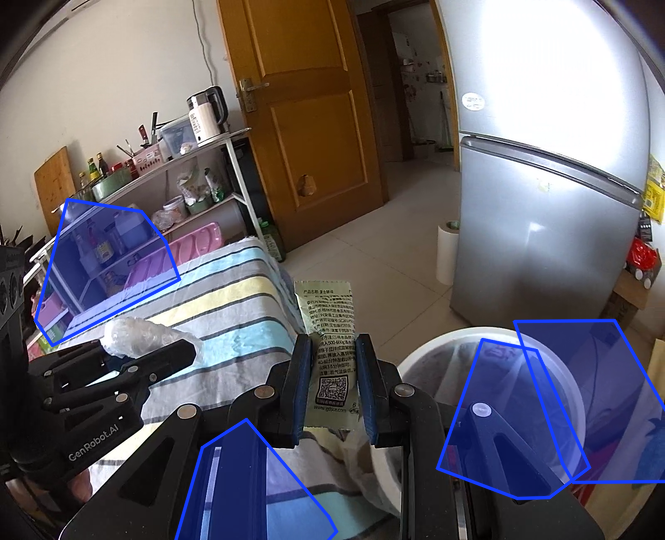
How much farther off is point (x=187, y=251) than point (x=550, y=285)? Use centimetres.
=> 54.5
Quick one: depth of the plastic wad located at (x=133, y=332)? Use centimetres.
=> 12.0
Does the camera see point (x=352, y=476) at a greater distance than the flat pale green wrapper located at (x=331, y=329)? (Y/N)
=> Y.
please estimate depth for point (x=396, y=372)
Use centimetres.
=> 9.1
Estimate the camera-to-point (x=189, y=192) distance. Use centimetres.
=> 110.9
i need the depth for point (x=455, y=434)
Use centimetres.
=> 6.2
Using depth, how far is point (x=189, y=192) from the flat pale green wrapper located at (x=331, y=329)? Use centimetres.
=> 130.9
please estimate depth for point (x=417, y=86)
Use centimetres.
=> 243.8
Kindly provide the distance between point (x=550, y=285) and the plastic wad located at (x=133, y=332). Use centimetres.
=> 73.6
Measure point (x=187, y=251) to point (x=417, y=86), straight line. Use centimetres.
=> 326.2
